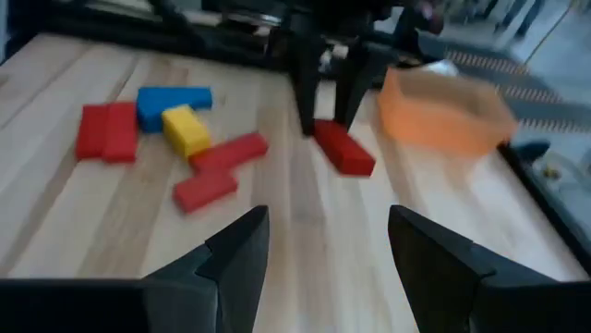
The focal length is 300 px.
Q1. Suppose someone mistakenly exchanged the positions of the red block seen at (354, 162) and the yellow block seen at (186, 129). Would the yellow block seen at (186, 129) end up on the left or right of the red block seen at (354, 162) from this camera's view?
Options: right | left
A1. right

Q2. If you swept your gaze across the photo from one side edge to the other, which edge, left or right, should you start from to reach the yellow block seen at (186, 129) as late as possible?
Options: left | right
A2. right

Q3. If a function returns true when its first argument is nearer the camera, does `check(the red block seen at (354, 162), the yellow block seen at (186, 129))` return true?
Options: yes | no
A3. yes

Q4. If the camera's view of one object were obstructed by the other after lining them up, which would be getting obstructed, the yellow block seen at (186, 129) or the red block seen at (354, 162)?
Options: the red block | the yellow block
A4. the yellow block

